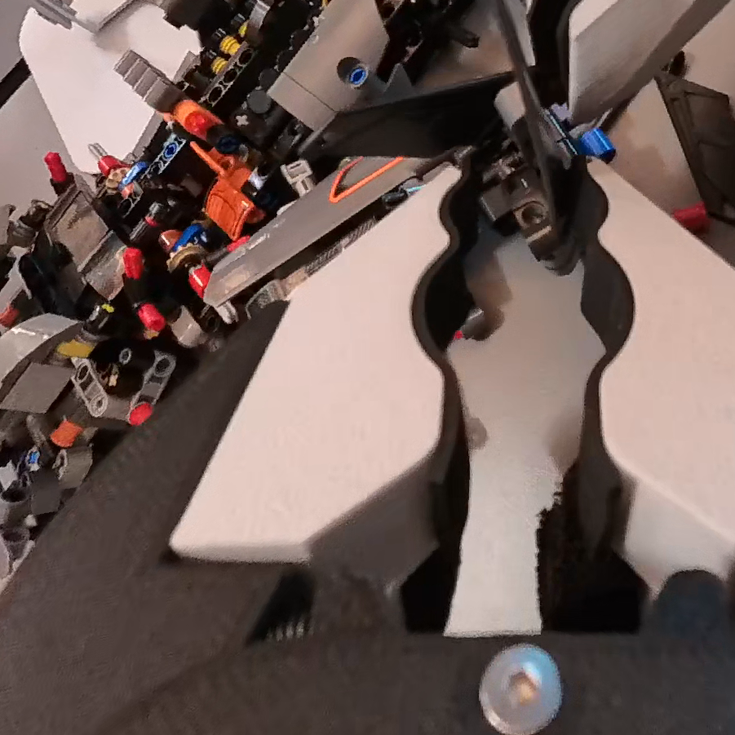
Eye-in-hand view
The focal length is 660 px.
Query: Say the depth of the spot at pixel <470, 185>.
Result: 11.7cm
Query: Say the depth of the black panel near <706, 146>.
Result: 15.2cm
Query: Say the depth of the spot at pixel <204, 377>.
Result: 9.0cm
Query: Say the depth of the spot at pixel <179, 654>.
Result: 6.6cm
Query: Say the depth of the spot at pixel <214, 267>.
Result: 21.0cm
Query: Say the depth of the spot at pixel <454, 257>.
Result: 10.2cm
